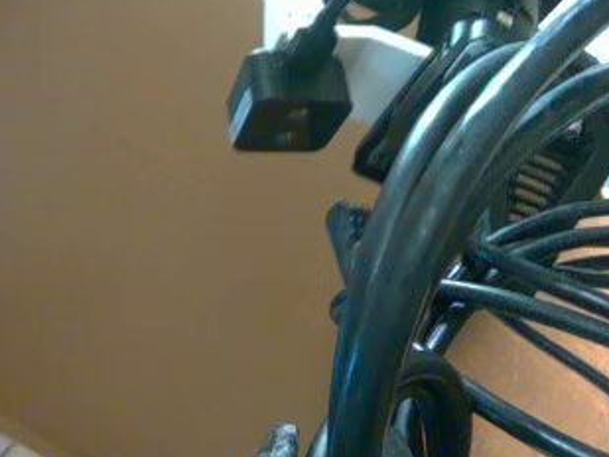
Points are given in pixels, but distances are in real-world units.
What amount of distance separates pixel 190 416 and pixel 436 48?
832 mm

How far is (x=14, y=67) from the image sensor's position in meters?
0.808

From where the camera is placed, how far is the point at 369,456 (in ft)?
0.250

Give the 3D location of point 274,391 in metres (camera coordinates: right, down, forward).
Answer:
(-0.044, 0.250, 0.988)

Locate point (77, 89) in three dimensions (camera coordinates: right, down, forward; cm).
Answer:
(-28.3, -17.4, 82.5)

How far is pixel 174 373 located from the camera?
3.168 ft

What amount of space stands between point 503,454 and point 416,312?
675mm

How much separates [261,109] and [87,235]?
692 millimetres

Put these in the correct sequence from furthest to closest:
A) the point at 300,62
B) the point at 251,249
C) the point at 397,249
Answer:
the point at 251,249 → the point at 300,62 → the point at 397,249

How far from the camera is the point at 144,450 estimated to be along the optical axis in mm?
996

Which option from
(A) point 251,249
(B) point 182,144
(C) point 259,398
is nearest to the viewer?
(B) point 182,144

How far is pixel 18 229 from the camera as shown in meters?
0.873

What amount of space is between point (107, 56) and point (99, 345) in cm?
40.5

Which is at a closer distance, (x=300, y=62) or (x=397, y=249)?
(x=397, y=249)

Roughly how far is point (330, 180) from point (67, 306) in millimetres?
406

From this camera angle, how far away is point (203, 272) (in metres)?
0.926

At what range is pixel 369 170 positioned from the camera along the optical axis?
0.310 metres

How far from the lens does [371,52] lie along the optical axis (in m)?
0.276

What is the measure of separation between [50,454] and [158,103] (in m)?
0.552

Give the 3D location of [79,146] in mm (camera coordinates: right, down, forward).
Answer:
(-288, -106, 848)

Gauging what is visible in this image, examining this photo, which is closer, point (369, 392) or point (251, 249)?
point (369, 392)

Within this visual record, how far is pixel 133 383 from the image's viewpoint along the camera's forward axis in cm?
96.2
